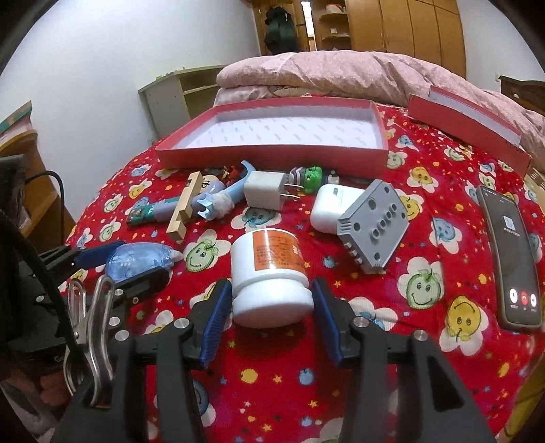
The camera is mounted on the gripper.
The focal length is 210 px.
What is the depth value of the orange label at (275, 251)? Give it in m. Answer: That's 0.101 meters.
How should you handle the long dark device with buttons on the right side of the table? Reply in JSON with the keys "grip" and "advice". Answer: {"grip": "gentle, across its narrow sides", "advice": "Lift it slowly and avoid pressing the buttons."}
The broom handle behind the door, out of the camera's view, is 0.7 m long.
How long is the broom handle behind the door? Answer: 0.7 m
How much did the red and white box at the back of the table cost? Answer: Can't tell from the photo.
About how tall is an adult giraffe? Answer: Roughly 4.5 to 5.5 metres.
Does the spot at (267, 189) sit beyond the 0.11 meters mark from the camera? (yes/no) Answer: yes
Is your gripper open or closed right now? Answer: It's open.
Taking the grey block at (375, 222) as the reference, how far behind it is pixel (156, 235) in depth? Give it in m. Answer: Roughly 0.055 meters farther from the camera.
